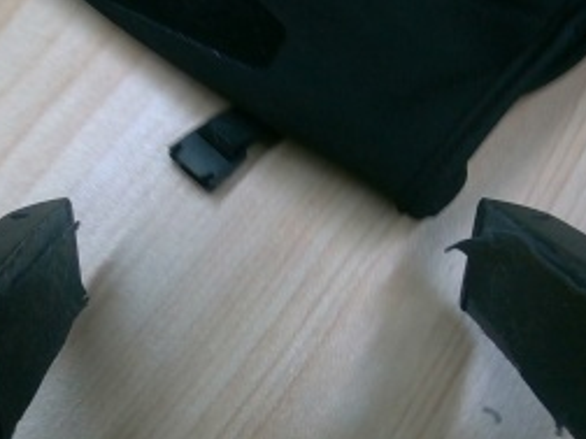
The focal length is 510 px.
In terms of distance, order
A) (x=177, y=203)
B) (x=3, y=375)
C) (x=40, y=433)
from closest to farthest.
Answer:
(x=3, y=375)
(x=40, y=433)
(x=177, y=203)

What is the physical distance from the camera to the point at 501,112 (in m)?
0.12

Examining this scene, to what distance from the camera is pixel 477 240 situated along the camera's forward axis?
0.315 ft

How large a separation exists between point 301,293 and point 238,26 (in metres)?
0.07

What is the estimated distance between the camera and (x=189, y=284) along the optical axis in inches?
4.09

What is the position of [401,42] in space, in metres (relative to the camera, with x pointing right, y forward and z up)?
(0.026, 0.126, 0.042)

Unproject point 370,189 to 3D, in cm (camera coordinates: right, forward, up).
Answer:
(1.7, 11.8, 0.7)

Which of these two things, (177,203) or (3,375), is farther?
(177,203)

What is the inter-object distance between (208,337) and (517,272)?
0.06 metres

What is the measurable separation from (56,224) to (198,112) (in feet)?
0.16

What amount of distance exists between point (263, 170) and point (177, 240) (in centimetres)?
2.5

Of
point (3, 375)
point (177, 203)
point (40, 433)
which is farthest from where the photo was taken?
point (177, 203)

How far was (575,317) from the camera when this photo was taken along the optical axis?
0.241 feet

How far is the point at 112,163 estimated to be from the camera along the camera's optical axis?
0.11 m

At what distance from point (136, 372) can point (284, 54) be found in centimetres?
8.0

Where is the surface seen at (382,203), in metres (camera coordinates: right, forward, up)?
(0.020, 0.117, 0.004)

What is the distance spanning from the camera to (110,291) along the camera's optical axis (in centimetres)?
10.1

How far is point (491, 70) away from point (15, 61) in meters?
0.12

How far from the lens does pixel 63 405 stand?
9.2 cm

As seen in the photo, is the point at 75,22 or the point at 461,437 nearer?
the point at 461,437

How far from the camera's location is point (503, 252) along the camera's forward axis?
89 mm

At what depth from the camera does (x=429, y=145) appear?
0.12 metres

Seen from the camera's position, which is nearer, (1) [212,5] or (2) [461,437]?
(2) [461,437]
